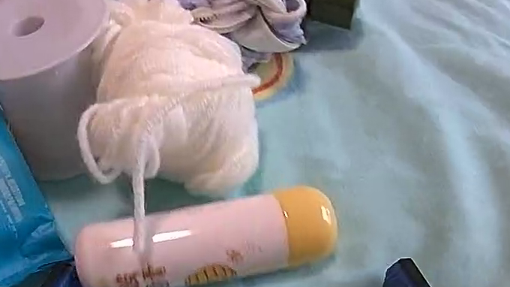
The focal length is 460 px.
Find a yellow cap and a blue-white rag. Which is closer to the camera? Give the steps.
Yellow cap: pixel (308, 226), depth ~ 11.2 cm
Blue-white rag: pixel (251, 8), depth ~ 14.3 cm
Depths: 11.2 < 14.3
Closer: yellow cap
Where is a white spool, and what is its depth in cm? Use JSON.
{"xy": [35, 62], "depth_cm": 11.2}
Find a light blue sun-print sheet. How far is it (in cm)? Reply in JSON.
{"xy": [493, 122], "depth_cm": 14.6}
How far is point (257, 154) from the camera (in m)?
0.13
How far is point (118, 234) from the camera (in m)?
0.11
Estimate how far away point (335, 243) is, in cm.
11.6
